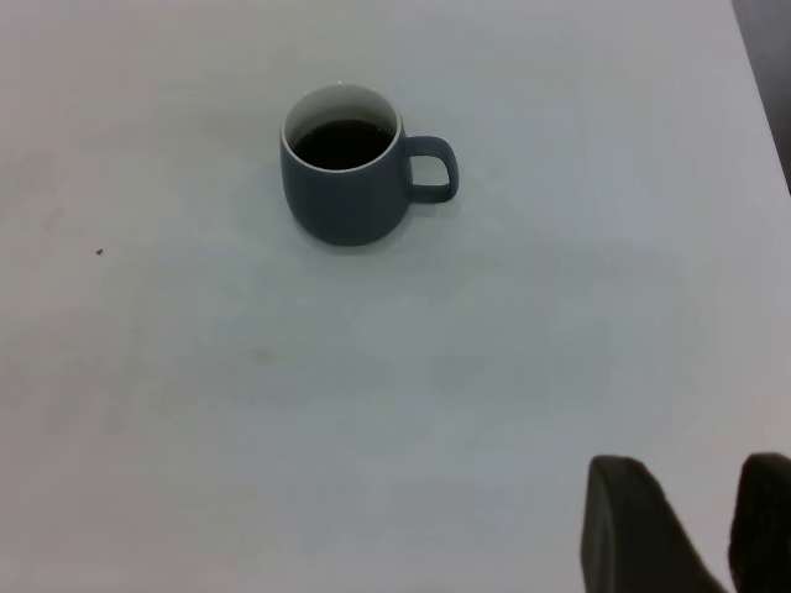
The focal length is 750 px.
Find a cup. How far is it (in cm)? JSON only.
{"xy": [346, 185], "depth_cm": 49.6}
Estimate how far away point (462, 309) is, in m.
0.54
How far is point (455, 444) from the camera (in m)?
0.49
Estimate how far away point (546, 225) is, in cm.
57.3
